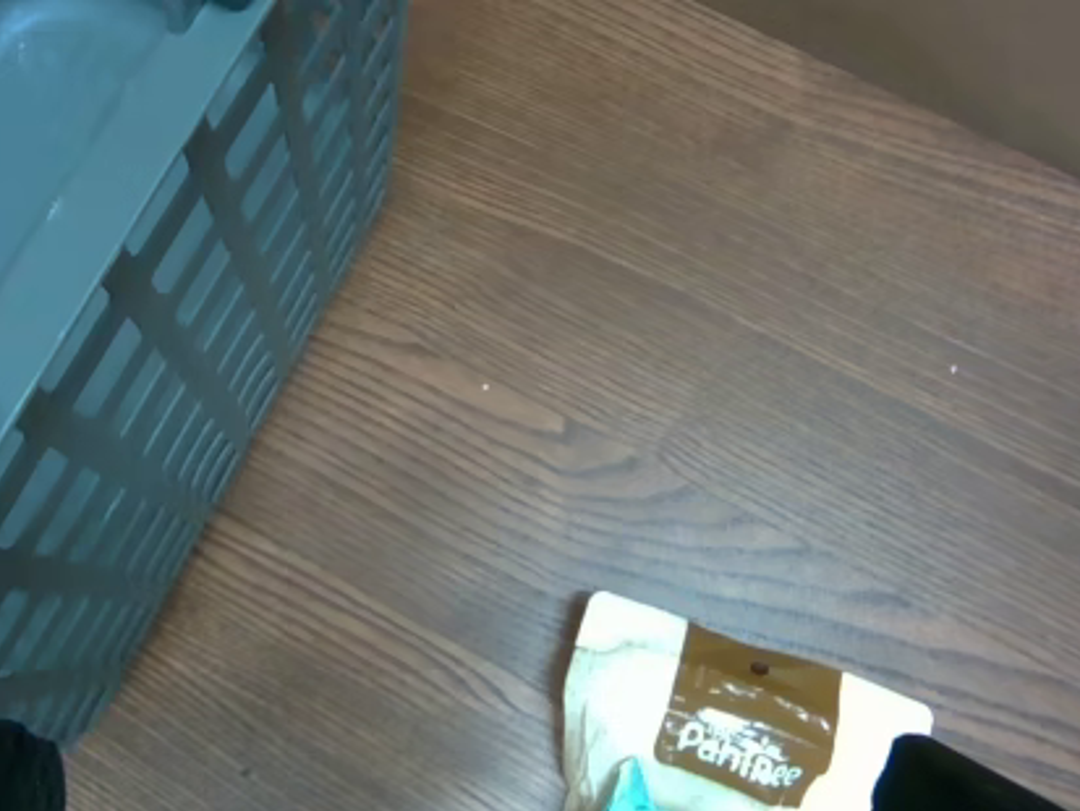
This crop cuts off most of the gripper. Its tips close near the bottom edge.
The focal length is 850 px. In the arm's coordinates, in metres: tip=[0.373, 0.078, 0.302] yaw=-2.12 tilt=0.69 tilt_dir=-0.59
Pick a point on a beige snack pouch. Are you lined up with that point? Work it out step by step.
Beige snack pouch: at (749, 733)
Going straight down, the gripper lands at: (431, 696)
Error right in the image ≈ 0.133 m
Error up in the image ≈ -0.014 m
Image right, in the arm's axes = (cos(yaw), sin(yaw)) = (cos(-2.12), sin(-2.12)) = (-0.522, -0.853)
Image up, in the arm's axes = (-sin(yaw), cos(yaw)) = (0.853, -0.522)
Move = error right × image right + error up × image up = 0.133 × (-0.522, -0.853) + (-0.014) × (0.853, -0.522) = (-0.081, -0.106) m
Target = tip + move = (0.373, 0.078) + (-0.081, -0.106) = (0.292, -0.028) m
Distance to move = √((-0.081)² + (-0.106)²) = 0.133 m
Lined up (within 0.02 m)? 0.133 ≥ 0.02, so no
